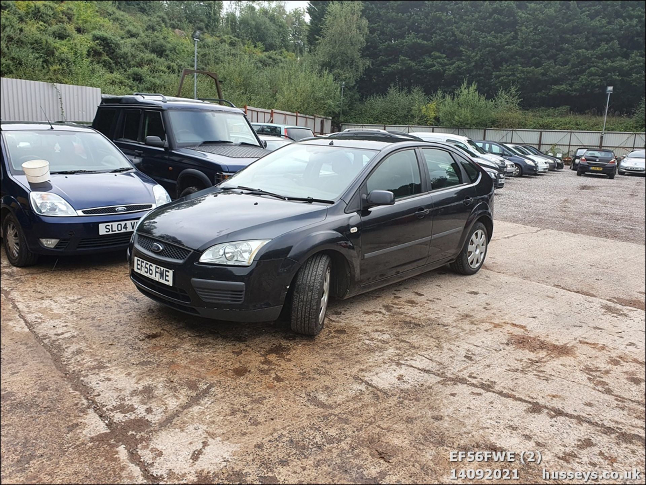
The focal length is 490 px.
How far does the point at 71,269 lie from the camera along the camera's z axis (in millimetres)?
5031

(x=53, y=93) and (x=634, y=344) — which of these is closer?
(x=634, y=344)

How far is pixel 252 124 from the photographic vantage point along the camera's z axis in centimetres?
1758

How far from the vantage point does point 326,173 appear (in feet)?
14.7

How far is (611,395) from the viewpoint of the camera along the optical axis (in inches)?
123

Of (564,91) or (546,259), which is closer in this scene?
(546,259)

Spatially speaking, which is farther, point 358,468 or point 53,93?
point 53,93

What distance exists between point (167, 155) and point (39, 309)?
3709 mm

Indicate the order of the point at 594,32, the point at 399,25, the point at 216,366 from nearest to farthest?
1. the point at 216,366
2. the point at 594,32
3. the point at 399,25

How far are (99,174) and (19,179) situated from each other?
2.58ft

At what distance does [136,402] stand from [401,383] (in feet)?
5.24

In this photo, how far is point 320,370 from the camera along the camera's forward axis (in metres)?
3.27

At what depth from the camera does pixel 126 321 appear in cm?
383

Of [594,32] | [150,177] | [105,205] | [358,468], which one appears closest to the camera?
[358,468]

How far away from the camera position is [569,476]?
7.76 ft

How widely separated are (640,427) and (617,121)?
42688 mm

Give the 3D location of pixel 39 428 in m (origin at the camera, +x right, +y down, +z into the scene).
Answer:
(-1.40, 0.92, 2.43)

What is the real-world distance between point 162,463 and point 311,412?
85 centimetres

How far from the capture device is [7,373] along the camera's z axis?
221 centimetres

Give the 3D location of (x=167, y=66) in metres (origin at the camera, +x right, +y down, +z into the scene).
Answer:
(-11.89, -13.47, 37.72)

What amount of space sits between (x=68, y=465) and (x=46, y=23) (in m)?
35.0

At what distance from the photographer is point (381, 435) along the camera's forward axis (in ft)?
8.51

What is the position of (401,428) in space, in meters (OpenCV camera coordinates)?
(0.43, 1.00, 2.66)
